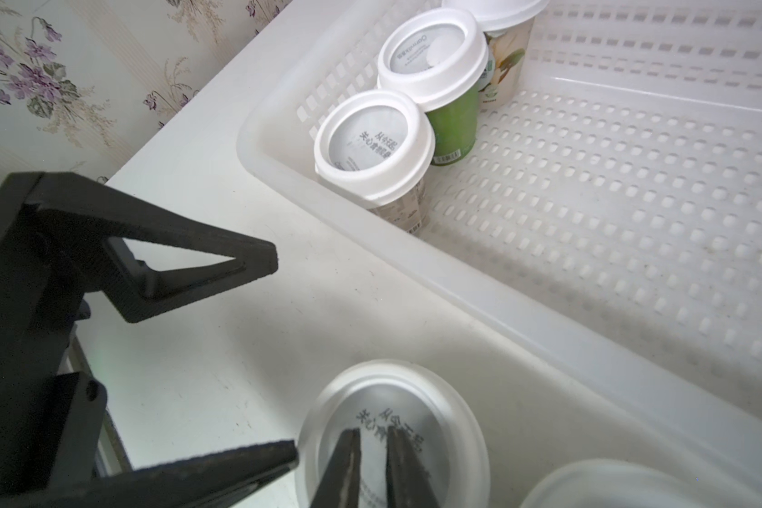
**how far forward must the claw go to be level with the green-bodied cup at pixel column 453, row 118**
That'd be 17.3 cm.

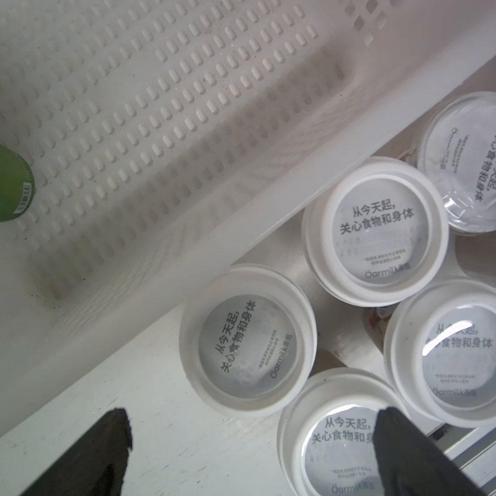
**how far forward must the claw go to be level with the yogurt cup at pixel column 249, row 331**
That'd be 6.2 cm.

